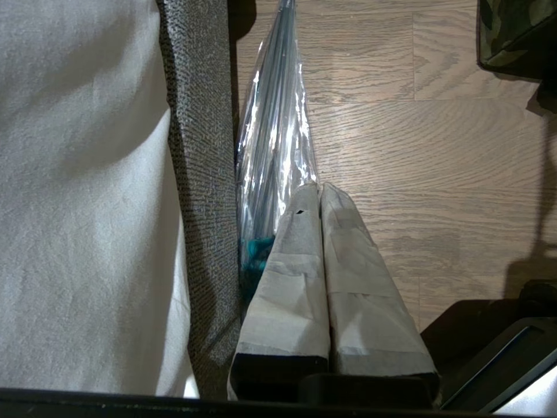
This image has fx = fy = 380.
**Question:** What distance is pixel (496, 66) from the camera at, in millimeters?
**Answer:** 530 millimeters.

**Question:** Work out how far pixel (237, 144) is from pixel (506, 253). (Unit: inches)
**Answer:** 16.7 inches.

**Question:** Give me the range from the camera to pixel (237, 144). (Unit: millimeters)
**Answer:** 550 millimeters.

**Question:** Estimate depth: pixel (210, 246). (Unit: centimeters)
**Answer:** 32.3 centimeters.

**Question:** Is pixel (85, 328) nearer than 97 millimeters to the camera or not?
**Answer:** No.

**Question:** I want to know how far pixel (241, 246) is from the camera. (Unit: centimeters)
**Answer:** 49.2 centimeters.

